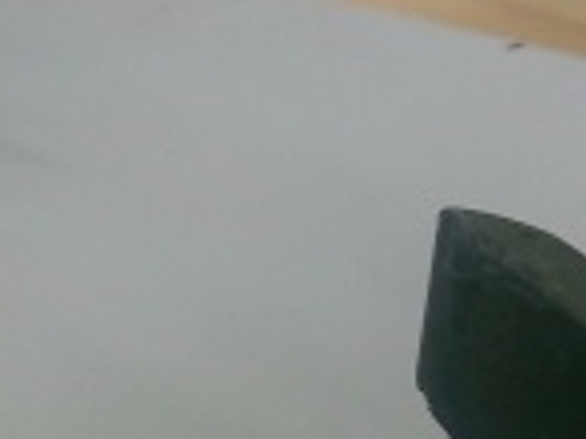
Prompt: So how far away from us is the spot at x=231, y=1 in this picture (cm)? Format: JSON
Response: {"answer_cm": 41}

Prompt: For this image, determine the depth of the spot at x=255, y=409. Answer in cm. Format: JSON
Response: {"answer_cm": 24}

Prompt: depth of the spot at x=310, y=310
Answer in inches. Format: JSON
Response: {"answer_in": 10}

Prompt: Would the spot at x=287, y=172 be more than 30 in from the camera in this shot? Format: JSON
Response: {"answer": false}

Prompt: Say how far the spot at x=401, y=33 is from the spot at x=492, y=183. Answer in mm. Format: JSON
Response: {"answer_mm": 104}

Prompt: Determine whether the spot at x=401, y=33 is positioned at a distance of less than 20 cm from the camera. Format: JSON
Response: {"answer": false}

